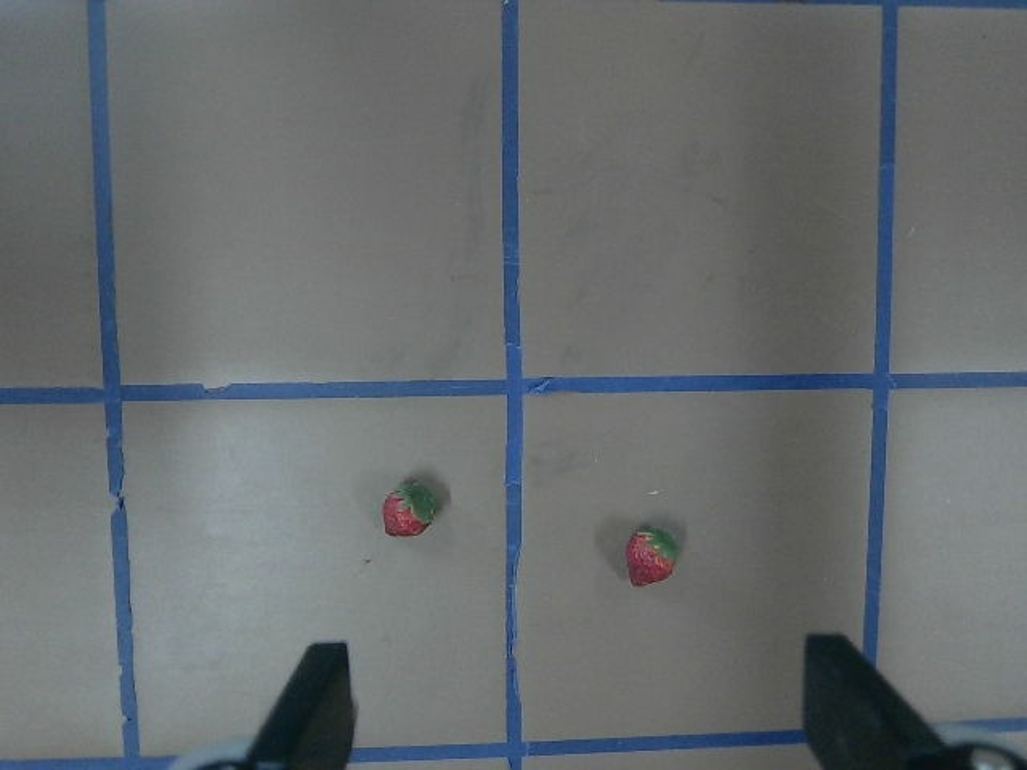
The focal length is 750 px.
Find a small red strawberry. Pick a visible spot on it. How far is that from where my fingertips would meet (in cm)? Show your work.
Where the fingertips would meet: at (572, 655), depth ≈ 16.0 cm
Small red strawberry: at (650, 552), depth ≈ 45.3 cm
Ahead = object depth - fingertip depth = 45.3 - 16.0 = 29.3 cm
Right of the fingertips ≈ 7.0 cm
Down from the fingertips ≈ 4.3 cm
Distance = √(ahead² + right² + down²) = √(29.3² + 7.0² + 4.3²) = 30.4 cm
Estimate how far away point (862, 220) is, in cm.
47.1
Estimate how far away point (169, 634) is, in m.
0.462
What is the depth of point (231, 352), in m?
0.454
